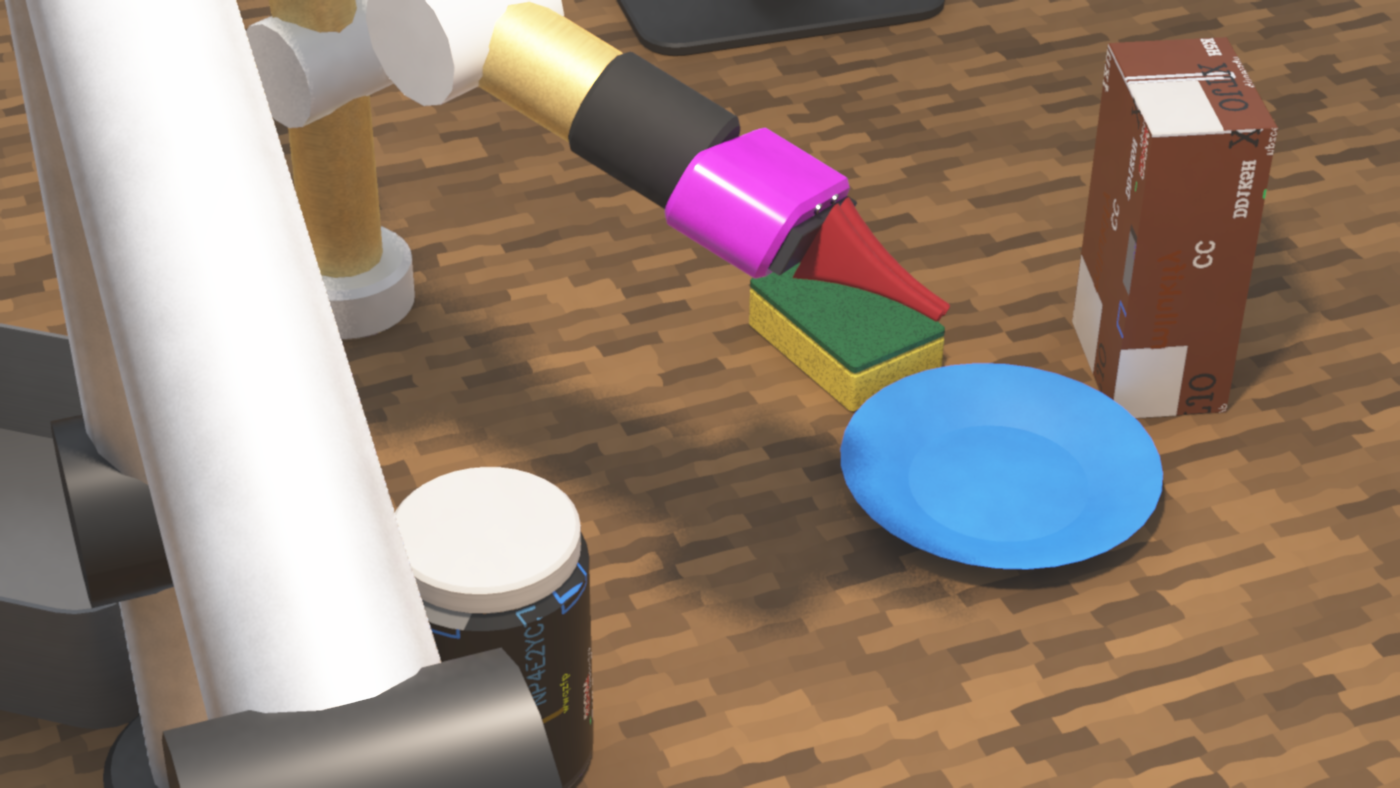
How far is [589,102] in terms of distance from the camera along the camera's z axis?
3.453 feet

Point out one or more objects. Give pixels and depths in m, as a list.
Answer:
- sponge (844, 334): 1.350 m
- plate (1001, 466): 1.308 m

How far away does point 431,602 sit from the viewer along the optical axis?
104.0cm

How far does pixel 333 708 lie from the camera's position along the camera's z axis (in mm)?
576

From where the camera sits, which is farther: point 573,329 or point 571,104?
point 573,329

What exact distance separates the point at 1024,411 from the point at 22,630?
0.542 m

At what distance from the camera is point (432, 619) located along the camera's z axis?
1.042 m

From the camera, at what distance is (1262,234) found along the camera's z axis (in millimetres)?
1490

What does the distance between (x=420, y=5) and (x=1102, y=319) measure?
47.2 cm

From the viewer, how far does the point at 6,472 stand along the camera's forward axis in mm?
1297

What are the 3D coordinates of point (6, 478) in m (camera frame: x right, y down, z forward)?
(-0.366, 0.045, 1.294)

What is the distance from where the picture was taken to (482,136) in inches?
61.76

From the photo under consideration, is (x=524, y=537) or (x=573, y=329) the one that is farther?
(x=573, y=329)

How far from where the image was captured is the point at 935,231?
148.9 centimetres

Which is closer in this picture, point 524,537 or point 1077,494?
point 524,537

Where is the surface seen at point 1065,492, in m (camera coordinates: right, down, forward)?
(0.193, 0.052, 1.292)

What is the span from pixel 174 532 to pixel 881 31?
3.702ft

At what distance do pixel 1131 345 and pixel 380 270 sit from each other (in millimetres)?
422
